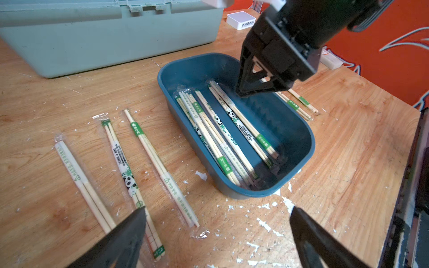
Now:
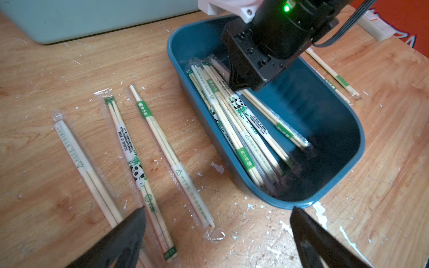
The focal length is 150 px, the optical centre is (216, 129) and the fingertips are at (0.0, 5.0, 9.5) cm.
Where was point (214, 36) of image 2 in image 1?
[199, 69]
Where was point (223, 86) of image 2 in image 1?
[206, 108]
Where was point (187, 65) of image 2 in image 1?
[175, 92]
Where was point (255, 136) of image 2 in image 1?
[234, 147]
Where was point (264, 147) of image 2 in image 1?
[242, 155]
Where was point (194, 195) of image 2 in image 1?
[181, 199]
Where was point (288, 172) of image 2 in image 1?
[261, 176]
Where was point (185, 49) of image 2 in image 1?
[173, 78]
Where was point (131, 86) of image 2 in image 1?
[126, 110]
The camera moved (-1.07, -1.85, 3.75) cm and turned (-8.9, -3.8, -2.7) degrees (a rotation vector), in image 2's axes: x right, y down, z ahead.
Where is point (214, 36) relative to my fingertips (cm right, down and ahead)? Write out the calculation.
Match in image 1: (199, 69)
Lens distortion: small
Corrected for the turn = (199, 69) rotated by (8.9, 3.8, 2.7) degrees = (212, 40)
Parallax in y = 40 - 36 = 4 px, too small to triangulate
Estimated depth ~ 23.9 cm
Right of the camera ~ -0.3 cm
Down from the camera ~ -13.9 cm
Offset = (right, down, depth) - fingertips = (-0.3, -13.9, 23.9) - (0.0, 5.0, 9.5) = (-0.3, -18.9, 14.4) cm
Between the fingers? no
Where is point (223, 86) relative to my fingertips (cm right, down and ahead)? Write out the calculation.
Match in image 1: (206, 108)
Lens distortion: small
Corrected for the turn = (206, 108) rotated by (8.9, 3.8, 2.7) degrees = (217, 83)
Parallax in x = 217 - 223 = -6 px, too small to triangulate
Estimated depth ~ 24.0 cm
Right of the camera ~ 1.1 cm
Down from the camera ~ -6.5 cm
Offset = (right, down, depth) - fingertips = (1.1, -6.5, 24.0) - (0.0, 5.0, 9.5) = (1.1, -11.5, 14.5) cm
Between the fingers? no
